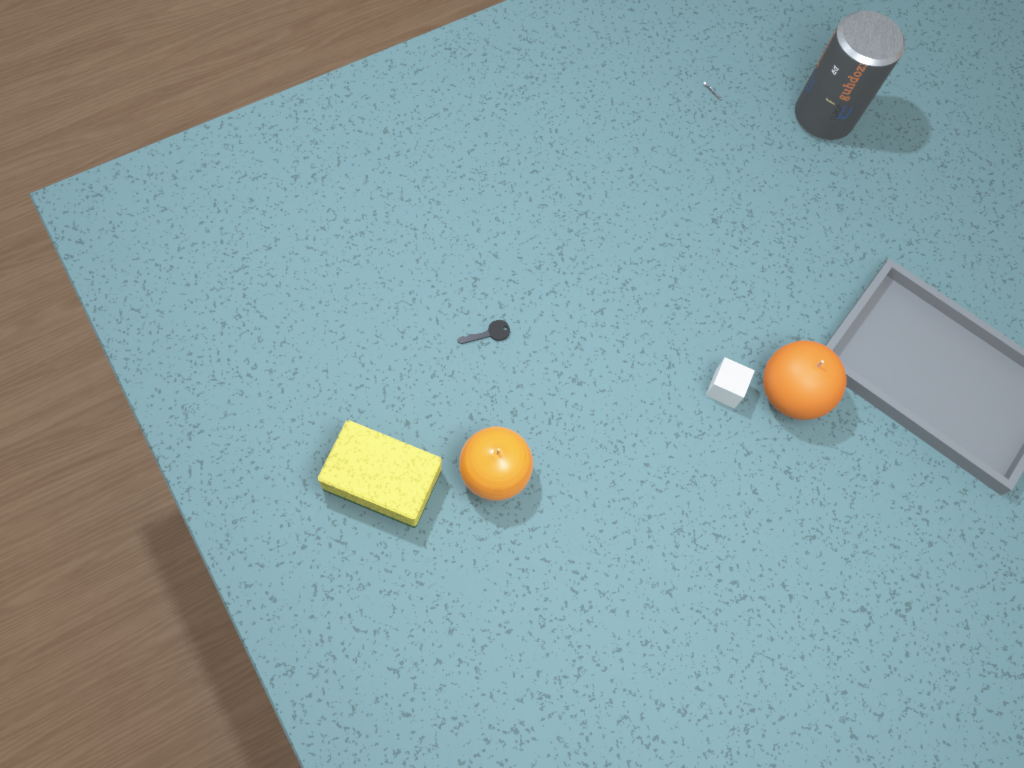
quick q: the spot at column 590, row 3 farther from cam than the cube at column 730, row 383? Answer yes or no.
yes
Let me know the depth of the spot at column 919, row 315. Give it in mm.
907mm
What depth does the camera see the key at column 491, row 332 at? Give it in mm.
867mm
